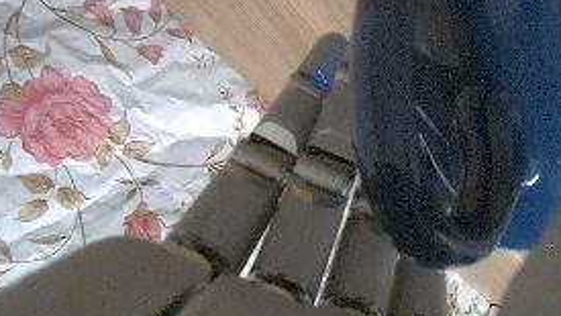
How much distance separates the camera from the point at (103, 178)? about 0.448 metres
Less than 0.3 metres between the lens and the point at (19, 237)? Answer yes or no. no
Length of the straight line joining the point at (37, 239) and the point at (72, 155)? about 0.068 metres
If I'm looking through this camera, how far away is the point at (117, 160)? about 0.454 metres
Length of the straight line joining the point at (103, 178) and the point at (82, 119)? about 0.049 metres
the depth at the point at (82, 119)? about 0.443 metres
